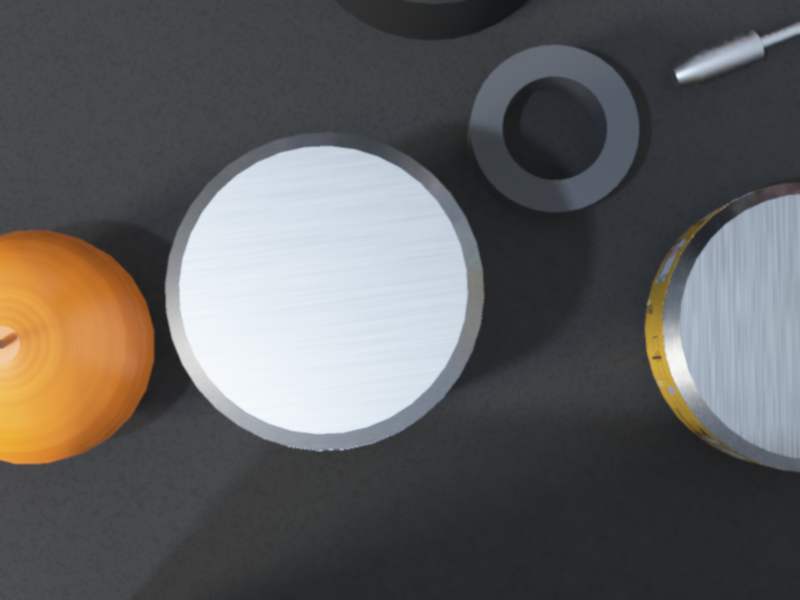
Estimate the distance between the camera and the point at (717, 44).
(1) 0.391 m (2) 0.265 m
(1) 0.391 m
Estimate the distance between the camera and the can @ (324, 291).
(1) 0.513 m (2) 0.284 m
(2) 0.284 m
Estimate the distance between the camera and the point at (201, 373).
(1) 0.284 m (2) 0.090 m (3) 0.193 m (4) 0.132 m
(1) 0.284 m
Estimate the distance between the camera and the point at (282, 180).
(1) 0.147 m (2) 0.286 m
(2) 0.286 m
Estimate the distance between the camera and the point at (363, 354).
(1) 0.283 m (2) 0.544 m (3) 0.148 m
(1) 0.283 m
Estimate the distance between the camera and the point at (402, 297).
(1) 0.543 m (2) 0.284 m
(2) 0.284 m
